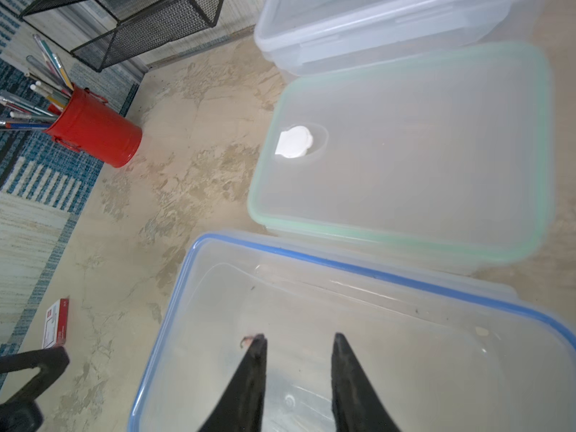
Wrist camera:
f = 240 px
1. Measured from the camera, is the blue-rimmed lid located at [387, 329] farther than pixel [9, 280]? Return a boolean.
False
2. Measured from the camera, is pixel [108, 349] farther than pixel [562, 37]? Return a boolean.
True
3. Measured from the camera, is pixel [142, 275] farther than pixel [337, 43]? Return a boolean.
True
4. Need depth of pixel [575, 58] from the camera. Reply in plain English.
That's 7.8 inches.
5. Length of the straight line joining pixel [575, 58] and the blue-rimmed lid located at [387, 329]? Reply in plain English.
The distance is about 10.7 inches.
6. How far from the camera would you say pixel [441, 382] is? Reply in plain English.
Looks like 7.0 inches.
7. Could you tell me how far apart pixel [9, 280] and pixel [441, 382] really are? Reply in plain English.
Close to 29.5 inches.
